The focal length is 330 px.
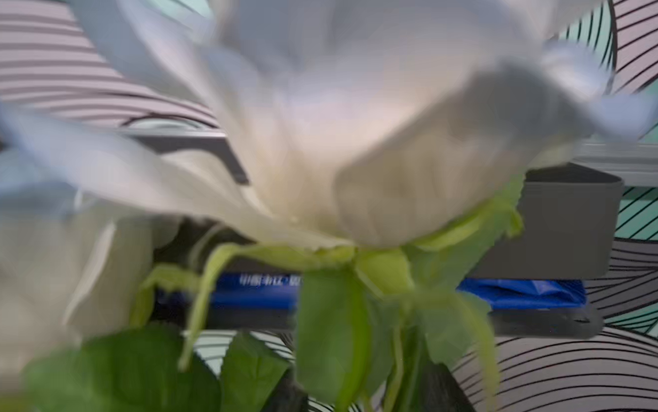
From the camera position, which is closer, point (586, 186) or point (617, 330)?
point (586, 186)

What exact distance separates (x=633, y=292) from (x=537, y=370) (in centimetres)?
11.3

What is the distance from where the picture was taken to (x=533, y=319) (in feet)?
0.439

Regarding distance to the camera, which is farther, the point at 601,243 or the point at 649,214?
the point at 649,214

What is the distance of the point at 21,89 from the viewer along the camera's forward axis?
28.2 cm

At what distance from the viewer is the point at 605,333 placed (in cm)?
30.4

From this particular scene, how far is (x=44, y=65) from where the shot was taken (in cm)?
27.7

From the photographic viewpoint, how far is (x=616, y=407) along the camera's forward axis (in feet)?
1.063

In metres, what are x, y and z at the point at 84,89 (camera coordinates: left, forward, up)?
(0.192, 0.278, 0.087)

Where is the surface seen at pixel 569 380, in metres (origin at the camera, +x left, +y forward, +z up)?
(-0.243, 0.322, -0.164)

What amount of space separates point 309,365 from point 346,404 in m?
0.015

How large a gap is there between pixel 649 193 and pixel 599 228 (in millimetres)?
225

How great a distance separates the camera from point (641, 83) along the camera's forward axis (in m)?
0.235

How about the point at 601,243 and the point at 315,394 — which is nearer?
the point at 315,394

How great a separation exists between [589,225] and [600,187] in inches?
0.55

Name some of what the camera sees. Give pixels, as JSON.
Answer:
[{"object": "white rose", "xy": [365, 102]}]

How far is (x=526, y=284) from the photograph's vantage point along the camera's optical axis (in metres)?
0.132

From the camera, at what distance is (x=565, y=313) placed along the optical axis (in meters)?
0.132
